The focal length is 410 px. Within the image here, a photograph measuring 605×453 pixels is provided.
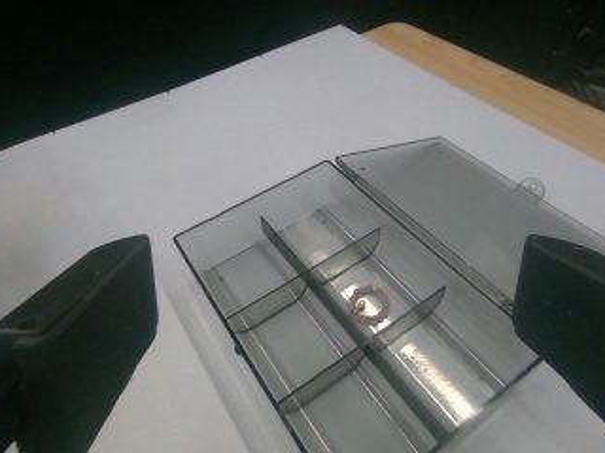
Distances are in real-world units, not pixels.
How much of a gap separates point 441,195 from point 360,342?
147 millimetres

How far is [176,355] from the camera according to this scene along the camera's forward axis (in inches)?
10.06

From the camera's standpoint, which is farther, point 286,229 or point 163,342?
point 286,229

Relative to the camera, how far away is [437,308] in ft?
0.843

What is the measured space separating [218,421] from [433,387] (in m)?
0.121

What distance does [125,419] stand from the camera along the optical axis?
0.231 meters

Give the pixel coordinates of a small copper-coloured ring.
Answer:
[369,302]

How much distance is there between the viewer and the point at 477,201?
0.322 meters

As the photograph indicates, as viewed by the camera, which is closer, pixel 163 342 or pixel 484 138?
pixel 163 342

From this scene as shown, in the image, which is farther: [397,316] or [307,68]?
[307,68]

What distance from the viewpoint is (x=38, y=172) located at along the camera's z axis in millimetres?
389

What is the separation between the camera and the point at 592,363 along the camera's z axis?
0.073 meters

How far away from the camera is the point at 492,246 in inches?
11.50

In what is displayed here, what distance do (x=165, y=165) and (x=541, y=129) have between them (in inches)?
14.20

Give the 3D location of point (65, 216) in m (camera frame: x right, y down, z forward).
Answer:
(-0.205, -0.009, 0.348)

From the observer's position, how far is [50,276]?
11.97 inches

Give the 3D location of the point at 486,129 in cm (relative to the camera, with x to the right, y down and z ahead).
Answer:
(17.0, -9.0, 38.3)

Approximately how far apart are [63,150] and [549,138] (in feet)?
1.527
